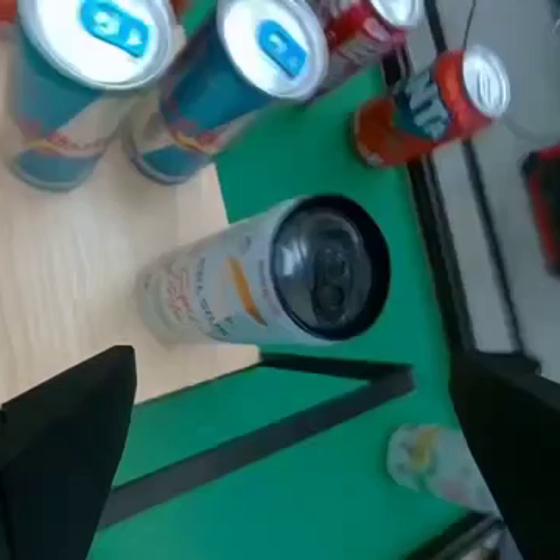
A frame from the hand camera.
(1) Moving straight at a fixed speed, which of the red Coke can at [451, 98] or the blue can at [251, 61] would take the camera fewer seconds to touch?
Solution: The blue can
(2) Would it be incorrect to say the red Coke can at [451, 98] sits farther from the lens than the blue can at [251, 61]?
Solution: No
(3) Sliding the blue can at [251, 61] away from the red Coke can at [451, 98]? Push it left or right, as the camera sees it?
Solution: Left
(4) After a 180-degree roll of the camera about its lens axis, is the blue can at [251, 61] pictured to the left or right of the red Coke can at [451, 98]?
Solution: Right
